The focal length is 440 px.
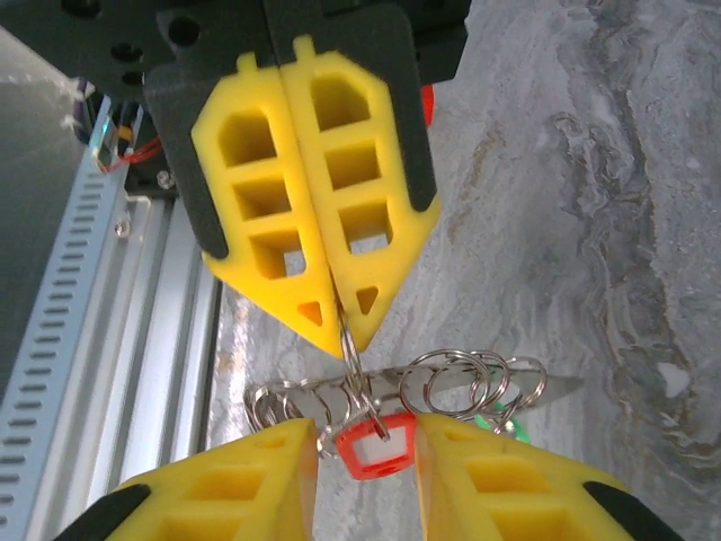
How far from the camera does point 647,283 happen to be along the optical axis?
30.0 cm

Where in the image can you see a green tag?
(497,424)

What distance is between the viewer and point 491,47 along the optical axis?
0.411 meters

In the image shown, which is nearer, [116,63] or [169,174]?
[116,63]

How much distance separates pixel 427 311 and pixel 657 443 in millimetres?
155

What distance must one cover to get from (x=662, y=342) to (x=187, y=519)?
31.2 centimetres

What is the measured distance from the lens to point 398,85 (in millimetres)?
85

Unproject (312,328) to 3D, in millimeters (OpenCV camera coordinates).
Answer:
(-11, 13, 97)

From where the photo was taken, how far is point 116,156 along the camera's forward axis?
0.364 metres

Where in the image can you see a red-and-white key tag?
[377,449]

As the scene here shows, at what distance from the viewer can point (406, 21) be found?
0.082m

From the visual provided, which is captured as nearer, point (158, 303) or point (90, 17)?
point (90, 17)

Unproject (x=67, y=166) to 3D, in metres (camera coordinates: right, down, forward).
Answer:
(-0.252, -0.089, 0.372)

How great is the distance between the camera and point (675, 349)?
27.9 centimetres

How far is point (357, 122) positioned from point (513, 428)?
231 millimetres

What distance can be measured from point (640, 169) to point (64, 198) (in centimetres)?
46.2

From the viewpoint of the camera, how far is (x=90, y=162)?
14.62 inches

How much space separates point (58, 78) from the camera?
418 mm

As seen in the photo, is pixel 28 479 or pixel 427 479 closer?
pixel 427 479
